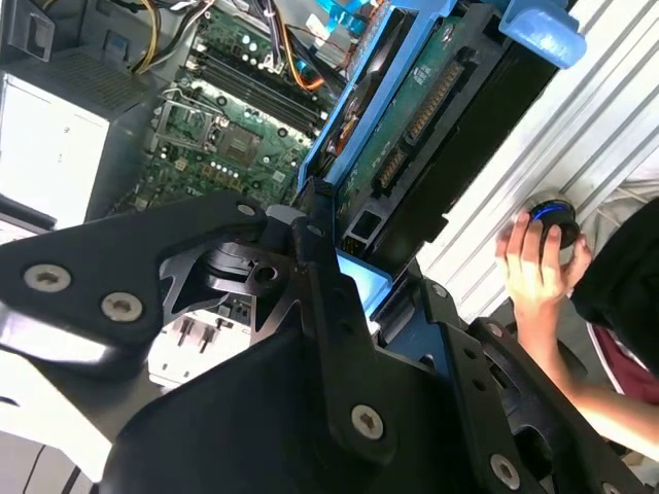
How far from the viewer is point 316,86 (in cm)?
40.8

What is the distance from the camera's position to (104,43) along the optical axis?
427 mm

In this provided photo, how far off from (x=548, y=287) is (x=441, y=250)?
143mm

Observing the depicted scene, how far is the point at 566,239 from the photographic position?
50.3cm

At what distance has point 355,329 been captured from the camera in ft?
0.27

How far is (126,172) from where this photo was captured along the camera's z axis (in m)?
0.44

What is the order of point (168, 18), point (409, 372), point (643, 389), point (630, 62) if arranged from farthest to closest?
1. point (643, 389)
2. point (630, 62)
3. point (168, 18)
4. point (409, 372)

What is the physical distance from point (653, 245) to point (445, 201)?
0.84 m

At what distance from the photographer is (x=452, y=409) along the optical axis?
0.261 ft

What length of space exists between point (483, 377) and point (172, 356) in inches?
27.59

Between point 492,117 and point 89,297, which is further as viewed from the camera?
point 492,117

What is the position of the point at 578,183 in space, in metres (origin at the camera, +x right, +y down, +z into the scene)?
(0.324, -0.079, 0.523)

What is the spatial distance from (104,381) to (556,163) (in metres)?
0.56

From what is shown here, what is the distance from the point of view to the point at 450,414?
0.08 meters

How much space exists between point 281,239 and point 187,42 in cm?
39.2

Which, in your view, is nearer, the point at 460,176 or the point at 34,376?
the point at 34,376

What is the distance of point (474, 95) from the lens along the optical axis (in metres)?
0.11

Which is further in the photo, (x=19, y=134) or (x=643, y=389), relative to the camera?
(x=643, y=389)

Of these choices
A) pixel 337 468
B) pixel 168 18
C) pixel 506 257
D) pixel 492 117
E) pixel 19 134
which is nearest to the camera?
pixel 337 468

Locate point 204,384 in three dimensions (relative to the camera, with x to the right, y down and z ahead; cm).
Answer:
(-2.0, 2.2, 6.6)

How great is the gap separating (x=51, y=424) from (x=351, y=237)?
3.59 inches

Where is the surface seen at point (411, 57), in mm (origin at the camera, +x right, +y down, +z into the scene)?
(27, -60, 129)

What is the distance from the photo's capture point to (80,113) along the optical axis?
320 millimetres
